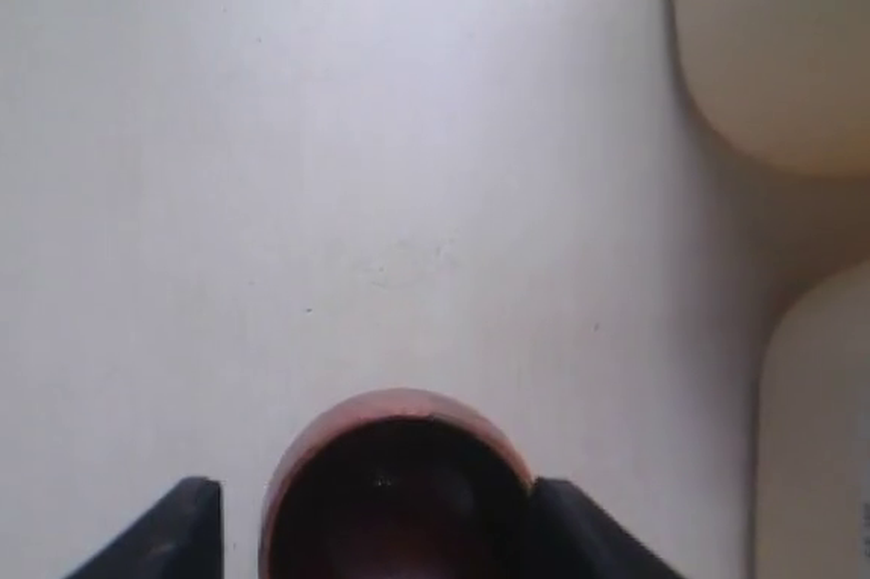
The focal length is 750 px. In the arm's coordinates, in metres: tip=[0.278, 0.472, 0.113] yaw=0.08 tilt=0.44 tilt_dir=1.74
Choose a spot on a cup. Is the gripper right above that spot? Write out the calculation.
Cup: pixel (399, 569)
Going straight down, the gripper lands at: (389, 465)
Offset right in the image ≈ 0.004 m
Offset up in the image ≈ -0.030 m
Image right, in the arm's axes = (cos(yaw), sin(yaw)) = (cos(0.08), sin(0.08)) = (0.997, 0.080)
Image up, in the arm's axes = (-sin(yaw), cos(yaw)) = (-0.080, 0.997)
Move = offset right · image right + offset up · image up = 0.004 · (0.997, 0.080) + (-0.030) · (-0.080, 0.997) = (0.006, -0.030) m
New position = tip + move = (0.278, 0.472) + (0.006, -0.030) = (0.284, 0.442) m
Length of the move = √(0.006² + (-0.030)²) = 0.031 m
Lined up (within 0.02 m)? 0.031 ≥ 0.02, so no
